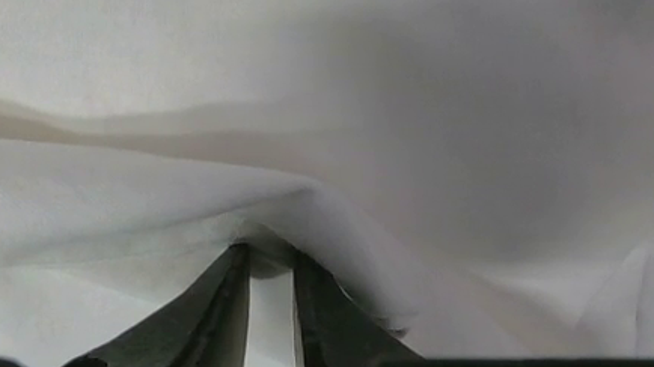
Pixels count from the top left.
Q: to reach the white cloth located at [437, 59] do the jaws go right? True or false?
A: true
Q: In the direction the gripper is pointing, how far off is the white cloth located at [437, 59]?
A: 1.6 cm ahead.
